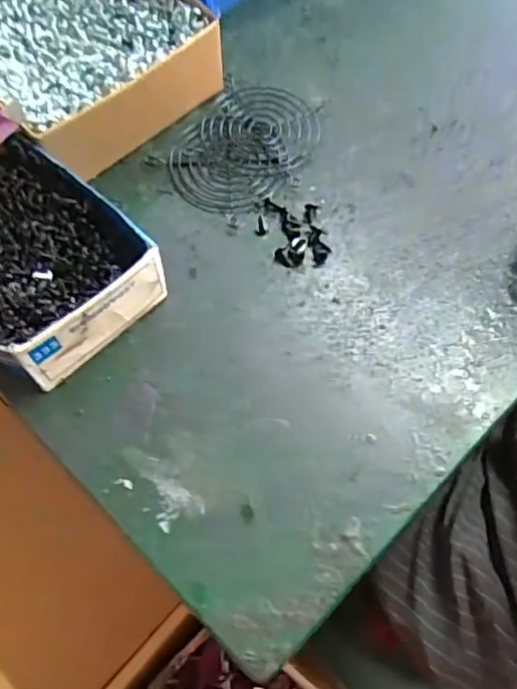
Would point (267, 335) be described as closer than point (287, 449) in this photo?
No

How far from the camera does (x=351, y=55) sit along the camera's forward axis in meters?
0.49

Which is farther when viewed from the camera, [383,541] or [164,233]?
[164,233]

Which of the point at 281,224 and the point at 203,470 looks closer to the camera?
the point at 203,470

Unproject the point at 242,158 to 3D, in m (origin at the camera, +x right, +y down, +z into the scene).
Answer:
(-0.012, -0.135, 0.438)

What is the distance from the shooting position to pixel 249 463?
0.34 meters

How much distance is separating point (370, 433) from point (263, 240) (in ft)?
0.50

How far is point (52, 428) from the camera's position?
348 mm

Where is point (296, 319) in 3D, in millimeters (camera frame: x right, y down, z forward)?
(25, -16, 385)

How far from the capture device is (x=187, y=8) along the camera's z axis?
0.43m

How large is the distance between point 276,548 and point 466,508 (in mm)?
204

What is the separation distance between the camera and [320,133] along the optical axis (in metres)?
0.46

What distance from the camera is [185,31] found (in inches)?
17.25

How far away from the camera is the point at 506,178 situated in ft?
1.43

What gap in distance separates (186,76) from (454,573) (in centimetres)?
40.7

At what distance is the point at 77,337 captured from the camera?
0.34m

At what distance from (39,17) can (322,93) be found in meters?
0.22

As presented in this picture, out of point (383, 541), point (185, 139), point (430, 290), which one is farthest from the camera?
point (185, 139)

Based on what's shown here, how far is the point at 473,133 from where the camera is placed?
1.494 feet

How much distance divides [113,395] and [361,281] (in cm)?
17.9

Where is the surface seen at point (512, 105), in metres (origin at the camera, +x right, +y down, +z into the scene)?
(0.201, -0.187, 0.473)

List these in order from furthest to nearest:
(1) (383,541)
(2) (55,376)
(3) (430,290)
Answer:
(3) (430,290) > (2) (55,376) > (1) (383,541)

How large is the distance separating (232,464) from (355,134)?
0.900ft
